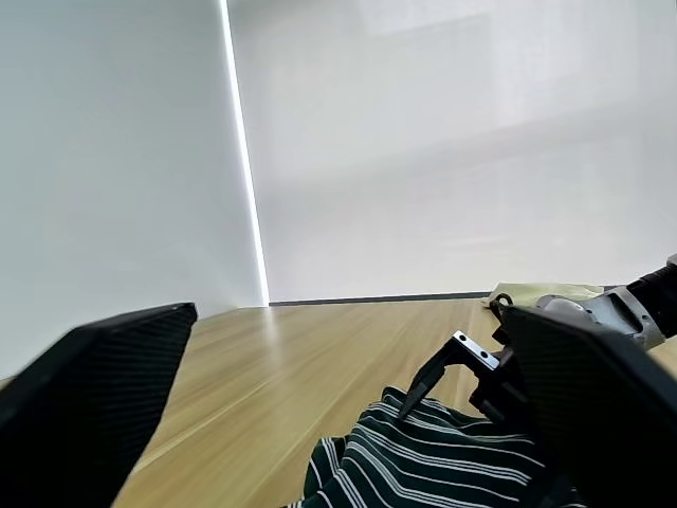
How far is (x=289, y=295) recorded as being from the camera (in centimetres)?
100.5

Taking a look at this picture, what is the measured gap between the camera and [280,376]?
18.04 inches

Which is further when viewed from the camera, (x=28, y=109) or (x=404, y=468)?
(x=28, y=109)

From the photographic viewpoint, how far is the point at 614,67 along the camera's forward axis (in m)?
0.650

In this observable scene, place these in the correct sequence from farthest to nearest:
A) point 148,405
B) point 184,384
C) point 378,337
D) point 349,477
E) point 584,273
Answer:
point 584,273 → point 378,337 → point 184,384 → point 349,477 → point 148,405

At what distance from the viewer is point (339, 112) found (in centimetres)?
84.4

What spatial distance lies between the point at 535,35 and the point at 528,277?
53.2 centimetres

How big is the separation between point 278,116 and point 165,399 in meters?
0.957

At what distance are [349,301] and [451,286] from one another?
11.29 inches

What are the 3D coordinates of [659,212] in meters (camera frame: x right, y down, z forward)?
(0.677, -0.136, 0.678)

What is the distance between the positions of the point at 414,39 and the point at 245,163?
542 mm

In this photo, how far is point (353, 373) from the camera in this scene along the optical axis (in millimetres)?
443

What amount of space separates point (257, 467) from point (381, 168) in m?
0.738

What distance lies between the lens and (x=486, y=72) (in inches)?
28.56

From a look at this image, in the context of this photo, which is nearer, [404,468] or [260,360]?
[404,468]

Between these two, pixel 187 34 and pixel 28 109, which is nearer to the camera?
pixel 28 109

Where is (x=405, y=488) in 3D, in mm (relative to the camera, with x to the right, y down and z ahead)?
(43, 144, 218)

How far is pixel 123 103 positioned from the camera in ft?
2.151

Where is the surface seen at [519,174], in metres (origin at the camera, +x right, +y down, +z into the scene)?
(0.412, -0.236, 0.746)

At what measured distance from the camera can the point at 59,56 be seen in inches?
21.82

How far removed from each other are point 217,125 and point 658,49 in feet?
3.276

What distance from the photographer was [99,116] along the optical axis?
61.9 centimetres

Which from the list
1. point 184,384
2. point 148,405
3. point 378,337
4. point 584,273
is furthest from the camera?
point 584,273
